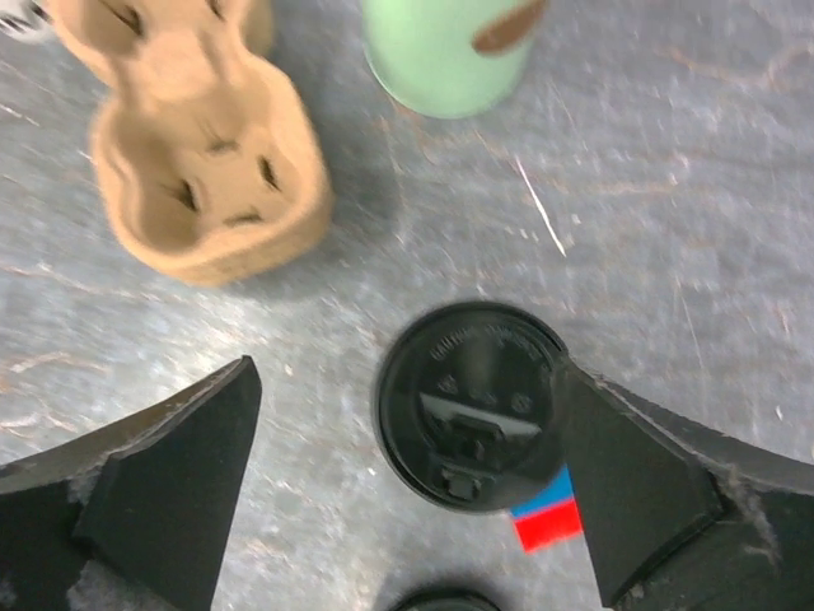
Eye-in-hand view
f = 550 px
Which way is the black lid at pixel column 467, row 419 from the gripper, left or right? right
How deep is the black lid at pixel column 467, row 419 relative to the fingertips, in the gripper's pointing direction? approx. 2.5 cm
